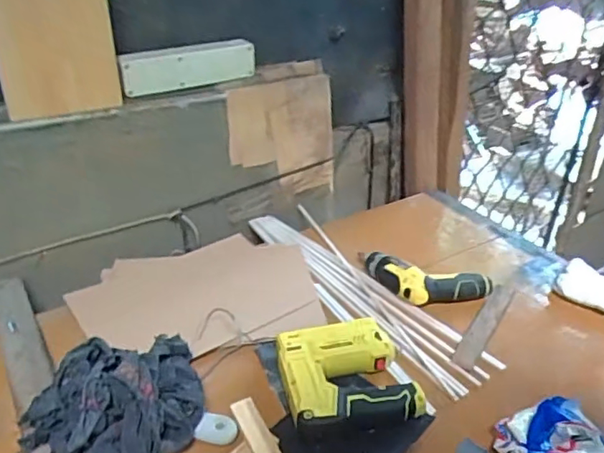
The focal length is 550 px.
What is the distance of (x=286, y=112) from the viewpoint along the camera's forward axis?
957 millimetres

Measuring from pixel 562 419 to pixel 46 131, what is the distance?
764mm

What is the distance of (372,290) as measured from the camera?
85.5cm

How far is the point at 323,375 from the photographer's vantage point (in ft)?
2.15

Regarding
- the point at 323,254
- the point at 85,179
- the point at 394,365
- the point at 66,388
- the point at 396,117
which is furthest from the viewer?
the point at 396,117

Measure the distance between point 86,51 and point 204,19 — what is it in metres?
0.30

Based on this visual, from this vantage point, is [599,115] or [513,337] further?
[599,115]

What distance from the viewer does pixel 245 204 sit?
99.2 cm

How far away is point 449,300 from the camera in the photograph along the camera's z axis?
0.83m

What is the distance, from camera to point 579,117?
1.78 metres

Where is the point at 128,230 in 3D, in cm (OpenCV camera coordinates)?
(-27.6, 0.6, 88.6)

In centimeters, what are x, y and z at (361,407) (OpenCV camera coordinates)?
(6.7, 20.6, 63.0)

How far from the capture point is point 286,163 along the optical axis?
1.01 m

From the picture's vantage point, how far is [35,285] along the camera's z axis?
2.696 ft

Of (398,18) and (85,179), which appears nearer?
(85,179)

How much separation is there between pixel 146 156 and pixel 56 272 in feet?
0.73

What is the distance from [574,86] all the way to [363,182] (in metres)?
0.93

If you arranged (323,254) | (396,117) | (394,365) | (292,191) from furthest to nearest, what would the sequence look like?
(396,117), (292,191), (323,254), (394,365)

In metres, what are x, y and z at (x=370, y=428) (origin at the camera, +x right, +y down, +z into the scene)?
(0.079, 0.232, 0.639)

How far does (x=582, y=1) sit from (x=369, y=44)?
0.87 m

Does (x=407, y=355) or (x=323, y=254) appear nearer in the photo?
(x=407, y=355)

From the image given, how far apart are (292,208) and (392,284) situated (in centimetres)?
27.9

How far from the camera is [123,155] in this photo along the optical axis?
0.85 metres
